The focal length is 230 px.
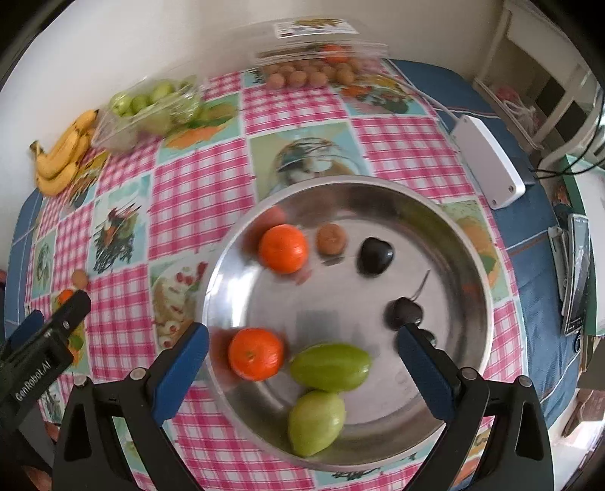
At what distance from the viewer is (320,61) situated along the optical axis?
251 mm

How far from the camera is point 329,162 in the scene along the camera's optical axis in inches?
8.68

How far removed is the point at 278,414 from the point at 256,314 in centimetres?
8.6

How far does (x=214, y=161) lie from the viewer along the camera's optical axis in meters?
0.230

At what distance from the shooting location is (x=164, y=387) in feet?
0.199

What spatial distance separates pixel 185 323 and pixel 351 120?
28.2cm

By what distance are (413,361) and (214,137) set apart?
0.290m

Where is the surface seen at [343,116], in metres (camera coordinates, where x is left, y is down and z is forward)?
(-0.051, -0.171, 0.236)

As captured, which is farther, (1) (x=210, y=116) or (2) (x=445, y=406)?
(1) (x=210, y=116)

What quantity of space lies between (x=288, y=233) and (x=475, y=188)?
0.750 feet

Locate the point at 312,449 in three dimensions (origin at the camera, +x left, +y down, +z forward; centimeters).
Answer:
(-0.7, 13.1, 12.0)

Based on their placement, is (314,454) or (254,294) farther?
(254,294)

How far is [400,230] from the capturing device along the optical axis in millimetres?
192

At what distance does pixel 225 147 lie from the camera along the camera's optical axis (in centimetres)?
23.3

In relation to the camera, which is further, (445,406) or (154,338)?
(154,338)

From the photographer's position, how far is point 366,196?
18.5cm

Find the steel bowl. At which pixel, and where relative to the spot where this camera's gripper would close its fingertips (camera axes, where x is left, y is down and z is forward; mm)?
(455,252), offset (-130, -43, 37)

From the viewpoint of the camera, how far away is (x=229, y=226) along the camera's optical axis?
0.681 ft
